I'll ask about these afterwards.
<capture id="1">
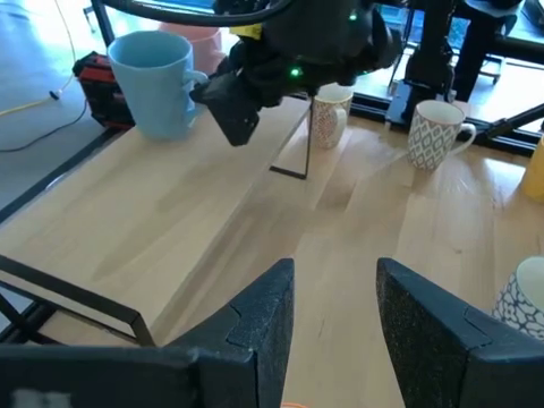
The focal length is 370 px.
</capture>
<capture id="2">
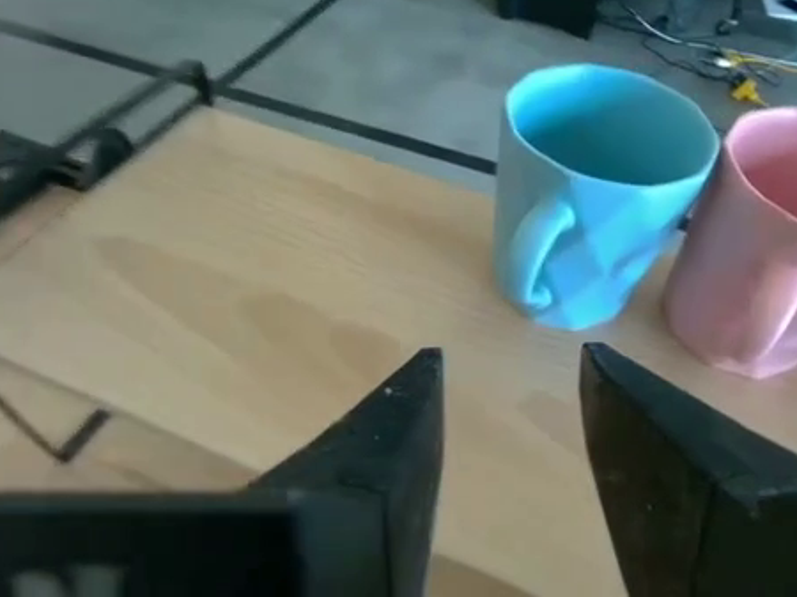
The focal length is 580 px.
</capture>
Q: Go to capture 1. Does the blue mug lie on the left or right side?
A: left
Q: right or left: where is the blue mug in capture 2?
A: right
